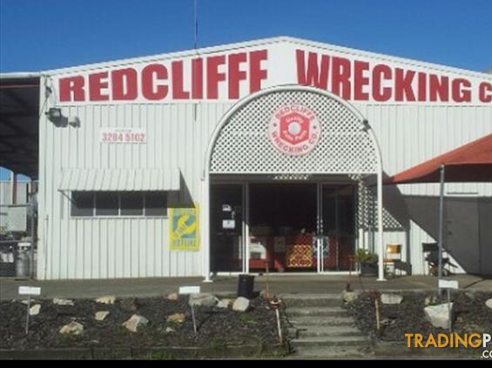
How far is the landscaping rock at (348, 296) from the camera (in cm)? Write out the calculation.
Edges: (341, 296), (357, 296)
True size ≈ 28.0 cm
Size in the image = 357 − 341 = 16 px
Focal length ≈ 790 px
Depth = focal length × true size ÷ size in the image = 790 × 28.0 ÷ 16 = 1382.5 cm
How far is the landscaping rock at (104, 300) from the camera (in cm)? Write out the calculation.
Edges: (95, 300), (116, 299)
True size ≈ 34.6 cm
Size in the image = √((116 − 95)² + (300 − 299)²) = 21 px
Depth = focal length × true size ÷ size in the image = 790 × 34.6 ÷ 21 = 1301.6 cm
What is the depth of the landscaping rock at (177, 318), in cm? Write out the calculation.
Edges: (167, 318), (185, 318)
True size ≈ 28.6 cm
Size in the image = 185 − 167 = 18 px
Depth = focal length × true size ÷ size in the image = 790 × 28.6 ÷ 18 = 1255.2 cm
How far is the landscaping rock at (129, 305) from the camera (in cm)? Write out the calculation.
Edges: (120, 303), (137, 303)
True size ≈ 27.8 cm
Size in the image = 137 − 120 = 17 px
Depth = focal length × true size ÷ size in the image = 790 × 27.8 ÷ 17 = 1291.9 cm
